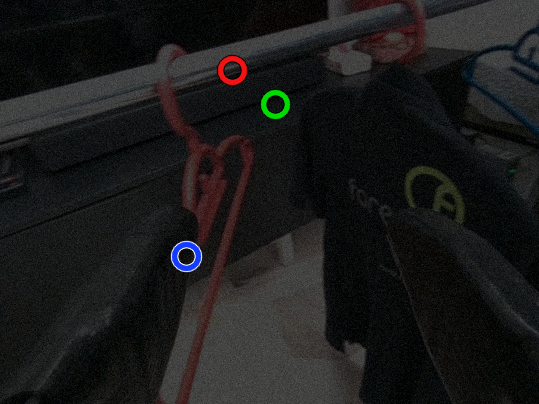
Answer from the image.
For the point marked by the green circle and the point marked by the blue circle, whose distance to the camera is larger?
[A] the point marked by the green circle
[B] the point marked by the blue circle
[A] the point marked by the green circle
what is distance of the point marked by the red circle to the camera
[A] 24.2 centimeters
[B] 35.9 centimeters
[A] 24.2 centimeters
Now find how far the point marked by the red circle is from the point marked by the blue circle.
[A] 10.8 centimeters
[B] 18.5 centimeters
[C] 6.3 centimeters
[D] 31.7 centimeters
[B] 18.5 centimeters
